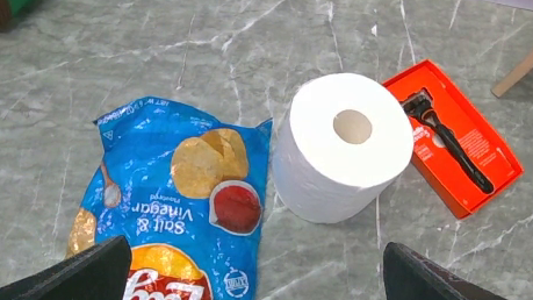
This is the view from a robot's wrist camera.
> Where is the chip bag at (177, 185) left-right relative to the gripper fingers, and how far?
3.2 inches to the left to line up with the chip bag at (177, 185).
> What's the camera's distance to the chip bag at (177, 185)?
16.1 inches or so.
